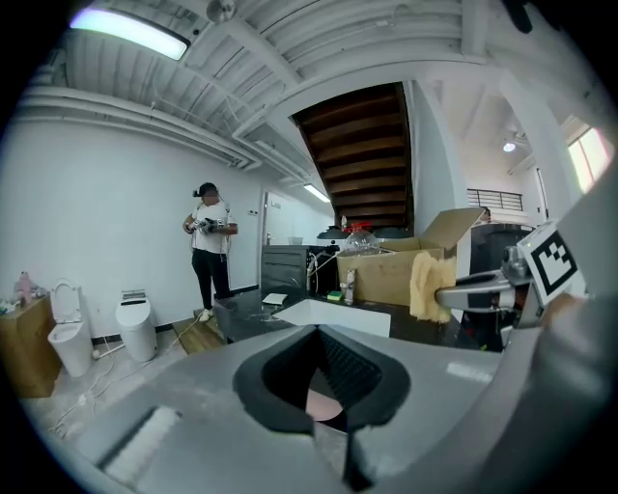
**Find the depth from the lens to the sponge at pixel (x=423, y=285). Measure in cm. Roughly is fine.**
That's 16 centimeters.

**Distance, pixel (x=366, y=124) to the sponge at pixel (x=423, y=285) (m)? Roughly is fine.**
Approximately 1.92 meters.

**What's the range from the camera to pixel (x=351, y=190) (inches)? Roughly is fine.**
About 83 inches.

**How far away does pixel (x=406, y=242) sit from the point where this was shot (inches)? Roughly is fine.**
The camera is 40 inches from pixel (x=406, y=242).

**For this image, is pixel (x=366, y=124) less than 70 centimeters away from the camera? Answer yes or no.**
No.

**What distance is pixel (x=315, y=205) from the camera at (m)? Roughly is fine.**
That's 4.47 meters.

